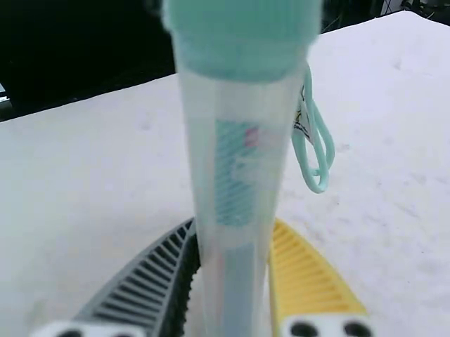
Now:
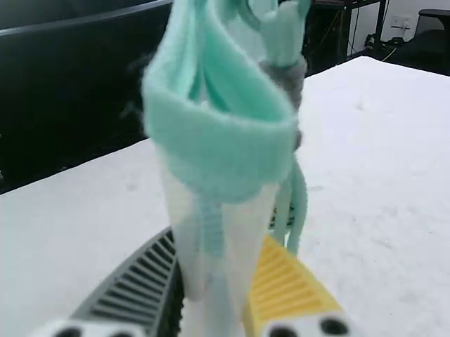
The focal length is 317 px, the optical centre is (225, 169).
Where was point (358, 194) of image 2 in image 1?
[386, 157]
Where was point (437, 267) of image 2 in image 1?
out of view
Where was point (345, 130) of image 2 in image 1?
[378, 88]
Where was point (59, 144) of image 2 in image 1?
[71, 75]
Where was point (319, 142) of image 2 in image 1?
[349, 98]
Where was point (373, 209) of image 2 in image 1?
[400, 175]
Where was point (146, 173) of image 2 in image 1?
[161, 114]
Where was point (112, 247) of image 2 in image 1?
[124, 185]
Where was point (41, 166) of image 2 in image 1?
[52, 96]
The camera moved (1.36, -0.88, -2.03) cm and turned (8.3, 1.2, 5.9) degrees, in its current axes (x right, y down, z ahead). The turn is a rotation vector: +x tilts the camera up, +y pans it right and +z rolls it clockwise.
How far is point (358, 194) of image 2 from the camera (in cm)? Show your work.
Same point in image 1: (386, 157)
Lens distortion: small
Without the rotation = (386, 157) rotated by (-8.3, -1.2, -5.9) degrees = (378, 187)
Shift in x = 378 - 358 = 20 px
Pixels from centre = 378 - 225 = 153 px
Depth = (focal length · move right - pixels from centre · move ahead) / shift = (317 · 1.36 - 153 · (-2.03)) / 20 = (431.12 - (-310.59)) / 20 = 741.71 / 20 = 37.1 cm
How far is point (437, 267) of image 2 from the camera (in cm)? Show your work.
Same point in image 1: out of view, so can't triangulate
Estimated depth ≈ 27.3 cm
